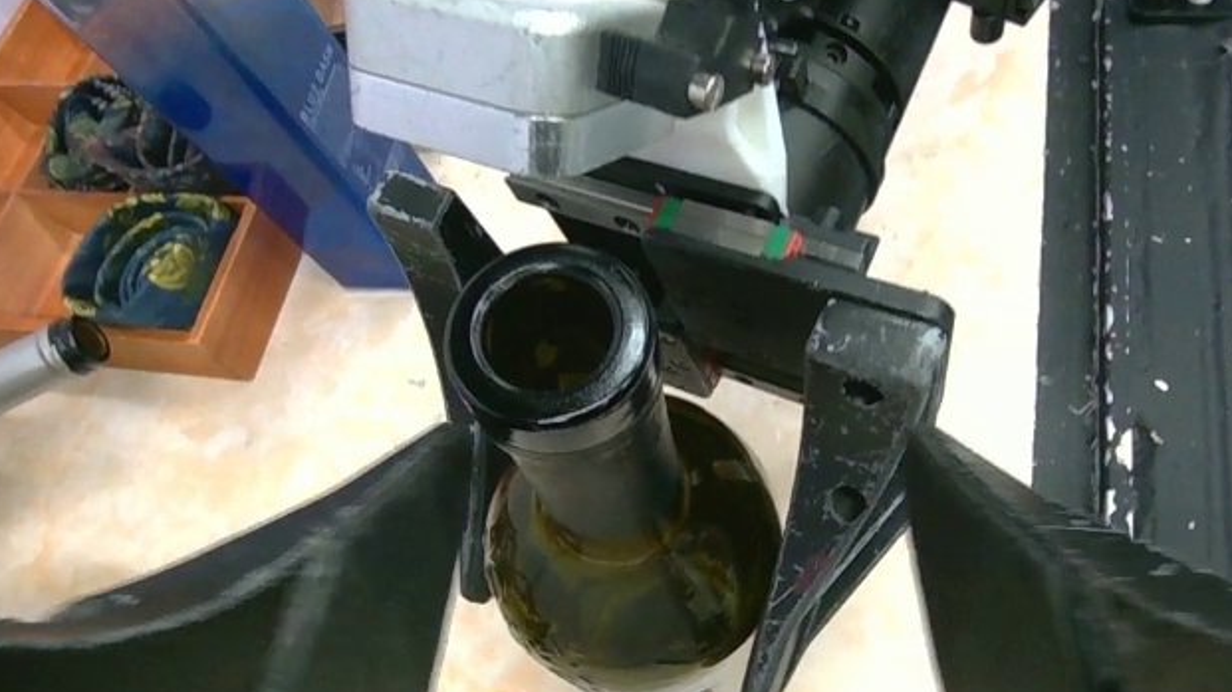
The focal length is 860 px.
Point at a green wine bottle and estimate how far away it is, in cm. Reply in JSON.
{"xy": [629, 516], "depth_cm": 17.9}
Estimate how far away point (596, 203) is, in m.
0.179
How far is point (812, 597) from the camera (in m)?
0.189
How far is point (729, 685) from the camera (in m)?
0.234
